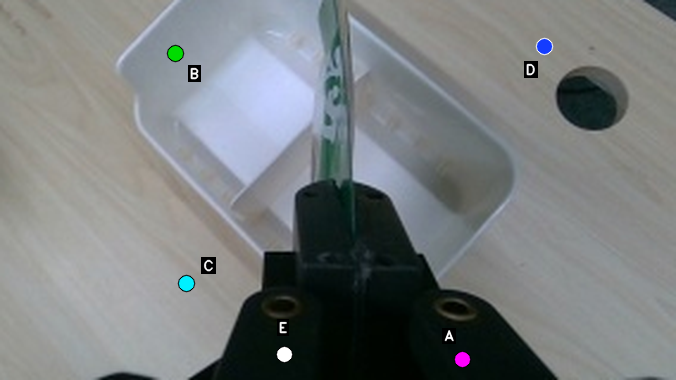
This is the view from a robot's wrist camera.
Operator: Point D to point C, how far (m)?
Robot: 0.323
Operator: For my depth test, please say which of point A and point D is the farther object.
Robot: point D
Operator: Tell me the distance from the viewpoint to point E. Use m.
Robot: 0.063
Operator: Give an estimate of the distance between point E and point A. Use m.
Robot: 0.021
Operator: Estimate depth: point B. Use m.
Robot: 0.351
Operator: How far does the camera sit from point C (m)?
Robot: 0.382
